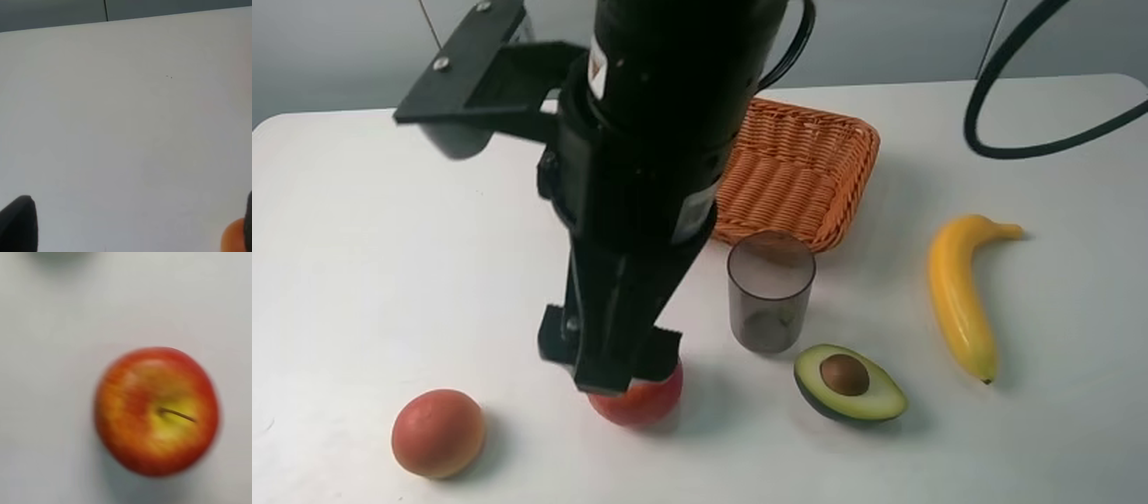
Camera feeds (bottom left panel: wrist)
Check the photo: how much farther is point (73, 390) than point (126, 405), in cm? Approximately 6.5 centimeters.
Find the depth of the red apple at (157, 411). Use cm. Approximately 23.2 centimeters.
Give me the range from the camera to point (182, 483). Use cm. Approximately 30.7 centimeters.
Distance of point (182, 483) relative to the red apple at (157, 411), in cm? Approximately 9.9 centimeters.
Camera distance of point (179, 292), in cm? Approximately 29.5 centimeters.
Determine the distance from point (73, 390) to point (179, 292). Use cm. Approximately 10.2 centimeters.
